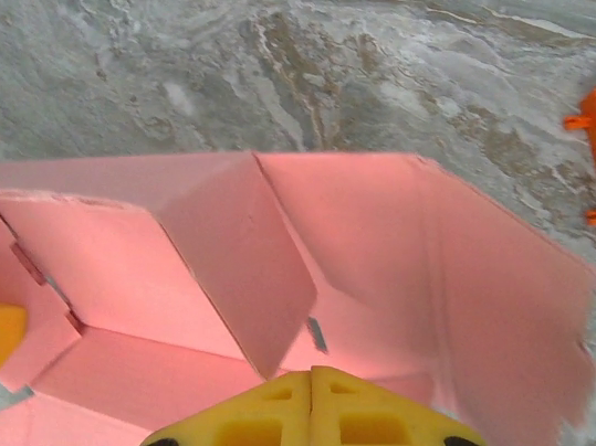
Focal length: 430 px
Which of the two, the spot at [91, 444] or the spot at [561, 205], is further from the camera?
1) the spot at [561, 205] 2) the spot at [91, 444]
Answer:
1)
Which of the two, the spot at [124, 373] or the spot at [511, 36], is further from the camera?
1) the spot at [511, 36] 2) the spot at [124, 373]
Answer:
1)
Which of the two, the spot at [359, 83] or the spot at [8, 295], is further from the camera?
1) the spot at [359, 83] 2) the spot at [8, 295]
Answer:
1)
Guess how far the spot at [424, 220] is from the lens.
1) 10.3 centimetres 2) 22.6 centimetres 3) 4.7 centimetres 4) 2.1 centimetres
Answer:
1)
